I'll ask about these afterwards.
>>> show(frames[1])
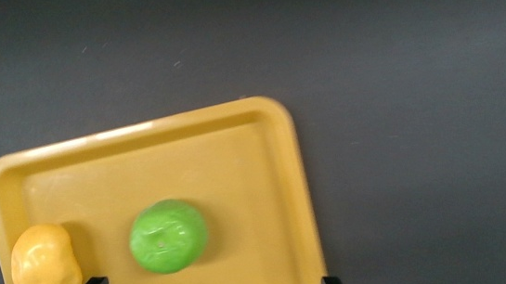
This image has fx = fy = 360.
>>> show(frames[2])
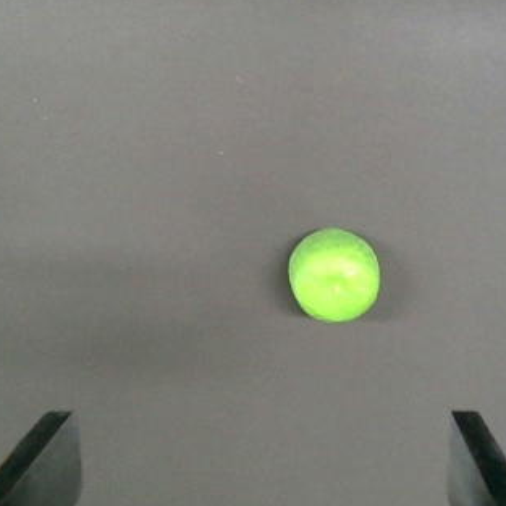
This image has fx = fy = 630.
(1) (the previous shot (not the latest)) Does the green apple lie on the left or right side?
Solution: Left
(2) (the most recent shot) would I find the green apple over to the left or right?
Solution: Right
